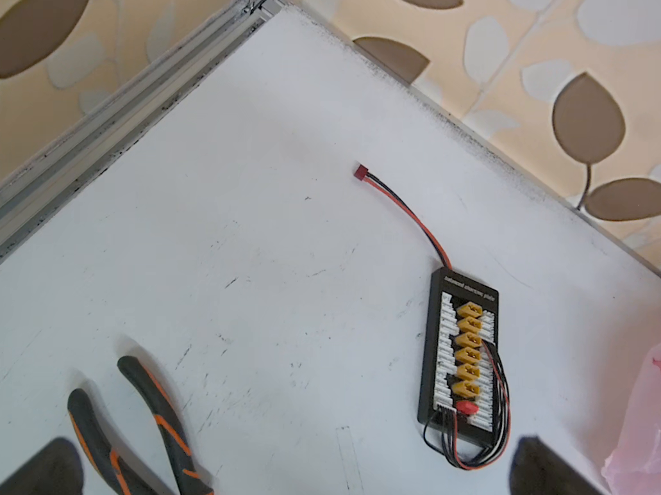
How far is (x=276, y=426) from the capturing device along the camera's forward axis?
33.7cm

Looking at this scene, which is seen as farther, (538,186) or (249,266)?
(538,186)

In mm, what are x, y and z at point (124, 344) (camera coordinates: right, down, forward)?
(-155, 67, 316)

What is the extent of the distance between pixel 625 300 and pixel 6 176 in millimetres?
678

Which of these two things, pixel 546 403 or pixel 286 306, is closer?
pixel 286 306

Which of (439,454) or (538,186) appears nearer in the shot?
(439,454)

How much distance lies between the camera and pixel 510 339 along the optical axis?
45.7 cm

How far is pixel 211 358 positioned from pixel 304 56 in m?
0.35

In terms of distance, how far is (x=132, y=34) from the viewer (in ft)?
1.33

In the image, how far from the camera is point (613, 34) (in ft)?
1.49

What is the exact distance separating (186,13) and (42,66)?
20.1 centimetres

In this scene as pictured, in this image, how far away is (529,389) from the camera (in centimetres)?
44.2

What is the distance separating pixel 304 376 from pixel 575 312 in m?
0.33

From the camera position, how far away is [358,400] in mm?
371

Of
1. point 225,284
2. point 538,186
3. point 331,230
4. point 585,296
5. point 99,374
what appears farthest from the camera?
point 538,186

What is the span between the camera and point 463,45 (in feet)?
1.72

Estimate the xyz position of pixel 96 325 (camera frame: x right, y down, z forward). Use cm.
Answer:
(-17.6, 5.4, 31.3)

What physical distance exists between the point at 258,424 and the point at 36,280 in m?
0.20

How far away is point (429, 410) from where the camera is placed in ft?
1.23

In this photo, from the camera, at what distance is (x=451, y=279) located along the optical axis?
0.44 meters

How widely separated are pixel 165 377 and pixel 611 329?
483 mm

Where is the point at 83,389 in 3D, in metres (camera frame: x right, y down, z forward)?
(-0.174, 0.093, 0.296)

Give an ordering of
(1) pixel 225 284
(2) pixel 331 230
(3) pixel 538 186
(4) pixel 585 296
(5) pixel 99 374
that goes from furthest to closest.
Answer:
(3) pixel 538 186, (4) pixel 585 296, (2) pixel 331 230, (1) pixel 225 284, (5) pixel 99 374
